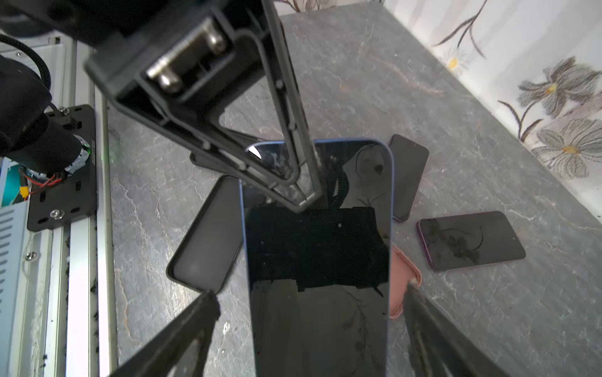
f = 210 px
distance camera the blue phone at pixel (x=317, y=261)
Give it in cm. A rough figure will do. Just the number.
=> 10
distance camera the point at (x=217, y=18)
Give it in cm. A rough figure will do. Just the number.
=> 7
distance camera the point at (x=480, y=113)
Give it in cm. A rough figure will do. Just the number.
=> 45
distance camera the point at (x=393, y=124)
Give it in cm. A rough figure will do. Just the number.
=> 41
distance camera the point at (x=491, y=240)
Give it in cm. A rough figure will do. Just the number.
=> 31
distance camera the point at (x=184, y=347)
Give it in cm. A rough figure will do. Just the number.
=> 7
